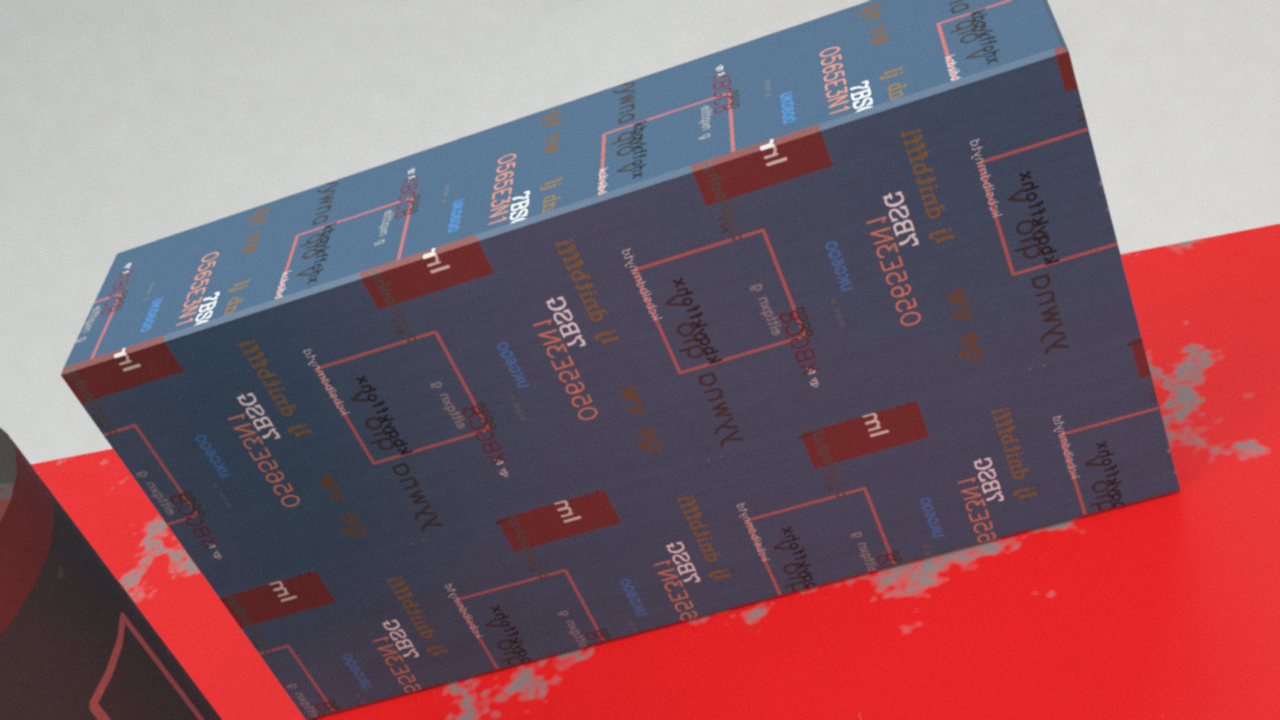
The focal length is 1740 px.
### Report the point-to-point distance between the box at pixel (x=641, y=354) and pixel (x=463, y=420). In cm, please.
about 3 cm

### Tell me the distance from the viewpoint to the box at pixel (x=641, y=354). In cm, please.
about 29 cm

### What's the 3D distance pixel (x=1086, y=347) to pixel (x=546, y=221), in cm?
about 9 cm

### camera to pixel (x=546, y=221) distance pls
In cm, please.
about 27 cm

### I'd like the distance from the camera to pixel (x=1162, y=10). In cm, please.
about 166 cm

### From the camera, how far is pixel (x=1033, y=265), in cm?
about 28 cm

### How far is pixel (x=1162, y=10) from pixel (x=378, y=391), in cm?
about 151 cm

